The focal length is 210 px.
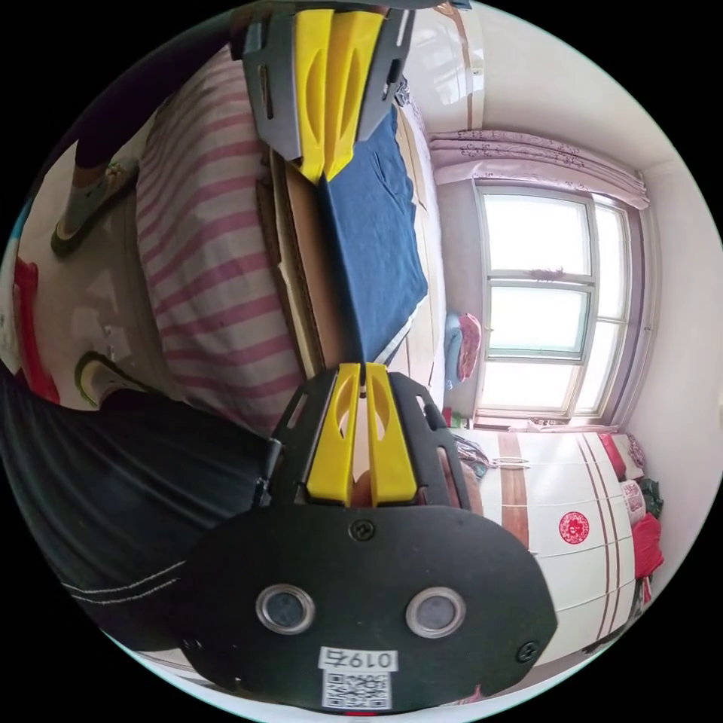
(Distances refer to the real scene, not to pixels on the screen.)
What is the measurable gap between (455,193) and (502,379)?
303.4cm

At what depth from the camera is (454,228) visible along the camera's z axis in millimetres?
2367

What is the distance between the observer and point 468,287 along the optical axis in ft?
8.714

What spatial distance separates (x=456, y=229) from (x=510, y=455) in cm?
331.2

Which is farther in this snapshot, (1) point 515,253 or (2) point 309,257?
(1) point 515,253

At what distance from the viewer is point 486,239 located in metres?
2.358

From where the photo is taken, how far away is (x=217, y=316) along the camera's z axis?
216 millimetres

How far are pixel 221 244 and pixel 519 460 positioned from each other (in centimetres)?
364.7

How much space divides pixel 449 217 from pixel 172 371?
325.6 centimetres

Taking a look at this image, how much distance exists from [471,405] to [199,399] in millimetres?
3801

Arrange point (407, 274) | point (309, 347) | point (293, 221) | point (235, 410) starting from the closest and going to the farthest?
point (293, 221) < point (309, 347) < point (235, 410) < point (407, 274)

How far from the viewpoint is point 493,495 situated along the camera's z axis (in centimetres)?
208.3

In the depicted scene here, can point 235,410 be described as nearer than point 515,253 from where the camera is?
Yes

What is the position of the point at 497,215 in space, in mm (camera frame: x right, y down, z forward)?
(2016, -2208, 2240)

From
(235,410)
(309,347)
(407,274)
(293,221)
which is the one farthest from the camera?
(407,274)

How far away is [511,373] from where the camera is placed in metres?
3.142

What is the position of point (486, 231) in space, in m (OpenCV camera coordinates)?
(1.807, -1.908, 2.335)

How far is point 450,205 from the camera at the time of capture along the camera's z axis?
7.276 feet

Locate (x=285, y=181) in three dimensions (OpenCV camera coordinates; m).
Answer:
(-0.076, -0.191, 0.162)

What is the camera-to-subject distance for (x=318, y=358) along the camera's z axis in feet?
0.820

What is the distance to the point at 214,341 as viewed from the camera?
0.236 metres

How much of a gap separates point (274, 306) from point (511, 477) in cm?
336.2
